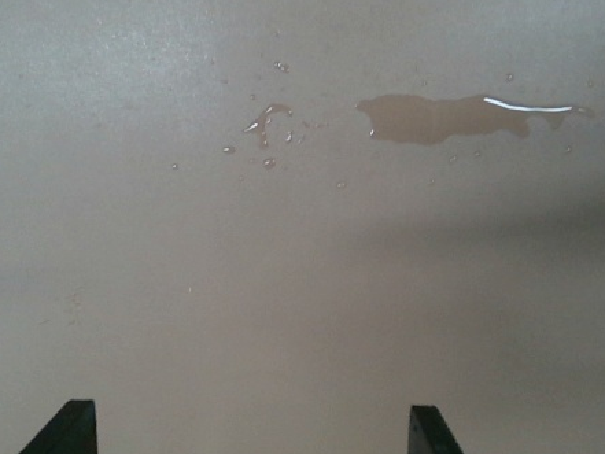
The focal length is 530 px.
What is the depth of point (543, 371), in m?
0.594
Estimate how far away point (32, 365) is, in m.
0.608
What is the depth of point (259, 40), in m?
0.510
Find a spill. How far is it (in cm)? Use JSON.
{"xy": [402, 118], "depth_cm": 52.6}
